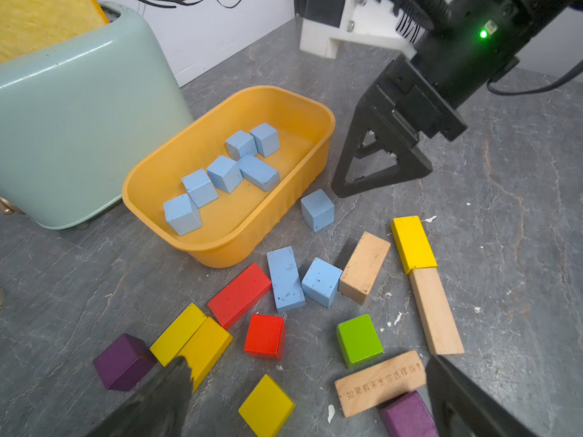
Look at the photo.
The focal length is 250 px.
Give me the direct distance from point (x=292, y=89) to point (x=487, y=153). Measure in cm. Approx. 34.4 cm.
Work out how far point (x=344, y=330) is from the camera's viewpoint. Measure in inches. Approx. 8.4 in.
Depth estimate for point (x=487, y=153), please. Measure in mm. Approx. 345 mm.
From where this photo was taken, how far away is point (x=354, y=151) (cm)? Approx. 18.9 cm.
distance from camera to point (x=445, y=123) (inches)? Approx. 6.3 in.
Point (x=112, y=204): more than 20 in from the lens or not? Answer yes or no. No.
